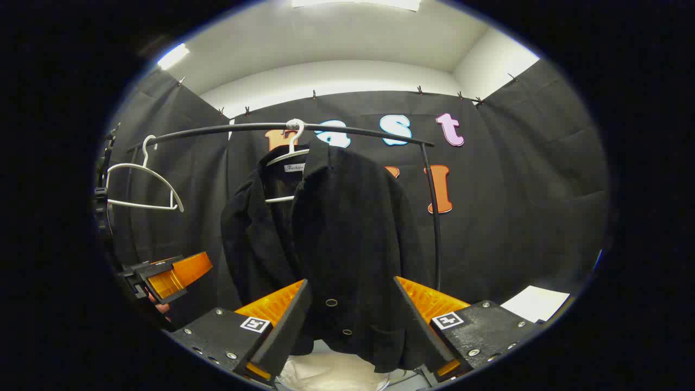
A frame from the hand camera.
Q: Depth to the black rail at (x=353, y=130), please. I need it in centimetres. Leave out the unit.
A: 40.3
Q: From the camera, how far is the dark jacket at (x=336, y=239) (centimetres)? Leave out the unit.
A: 28.0
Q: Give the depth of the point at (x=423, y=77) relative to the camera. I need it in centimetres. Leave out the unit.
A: 117.8
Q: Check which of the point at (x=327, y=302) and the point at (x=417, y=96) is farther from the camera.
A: point at (x=417, y=96)
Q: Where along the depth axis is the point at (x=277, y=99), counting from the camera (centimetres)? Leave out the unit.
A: 115.3
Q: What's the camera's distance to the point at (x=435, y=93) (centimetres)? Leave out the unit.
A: 109.3
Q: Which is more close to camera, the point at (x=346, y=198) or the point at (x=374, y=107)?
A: point at (x=346, y=198)
